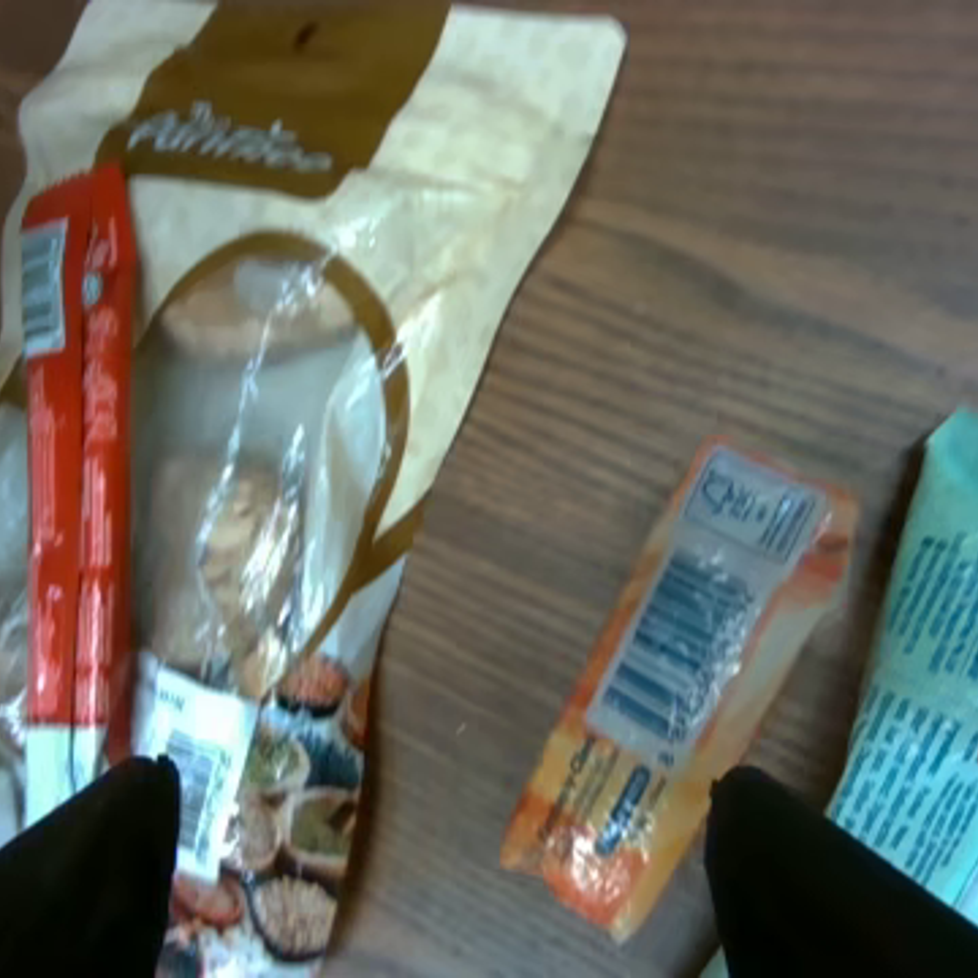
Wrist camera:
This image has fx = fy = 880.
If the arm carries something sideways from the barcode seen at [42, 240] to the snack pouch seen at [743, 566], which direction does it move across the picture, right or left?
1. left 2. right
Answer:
2
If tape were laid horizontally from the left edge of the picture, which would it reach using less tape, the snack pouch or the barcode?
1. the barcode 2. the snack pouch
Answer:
1
